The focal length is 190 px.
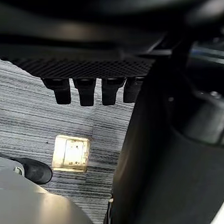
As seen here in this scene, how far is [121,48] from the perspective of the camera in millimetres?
58

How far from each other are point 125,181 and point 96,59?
44 millimetres

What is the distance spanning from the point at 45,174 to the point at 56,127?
0.150 meters

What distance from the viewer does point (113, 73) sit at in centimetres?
8.3

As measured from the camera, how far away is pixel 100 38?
5.5 centimetres

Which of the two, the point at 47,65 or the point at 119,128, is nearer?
the point at 47,65

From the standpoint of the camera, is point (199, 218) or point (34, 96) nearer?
point (199, 218)

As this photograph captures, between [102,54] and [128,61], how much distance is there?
11 millimetres

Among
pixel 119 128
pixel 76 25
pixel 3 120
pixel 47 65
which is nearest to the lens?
pixel 76 25

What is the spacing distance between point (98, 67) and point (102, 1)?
1.28 inches

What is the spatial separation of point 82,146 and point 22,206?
543 mm

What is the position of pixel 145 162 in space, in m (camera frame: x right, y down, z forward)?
(0.010, 0.015, 0.055)

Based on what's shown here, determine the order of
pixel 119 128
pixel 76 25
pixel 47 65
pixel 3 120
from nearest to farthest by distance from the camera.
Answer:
pixel 76 25
pixel 47 65
pixel 3 120
pixel 119 128

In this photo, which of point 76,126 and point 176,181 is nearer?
point 176,181

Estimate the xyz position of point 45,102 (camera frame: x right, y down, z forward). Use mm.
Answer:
(-212, -29, 604)

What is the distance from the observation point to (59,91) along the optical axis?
5.60 inches

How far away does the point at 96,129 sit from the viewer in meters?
0.649

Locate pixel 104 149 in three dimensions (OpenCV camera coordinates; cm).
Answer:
(-2.4, 13.0, 64.9)

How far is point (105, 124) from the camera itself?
0.664 meters

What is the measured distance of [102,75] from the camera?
86 mm

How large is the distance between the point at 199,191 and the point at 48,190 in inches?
23.46

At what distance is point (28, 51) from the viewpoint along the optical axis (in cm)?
6.2

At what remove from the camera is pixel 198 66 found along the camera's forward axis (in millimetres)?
51
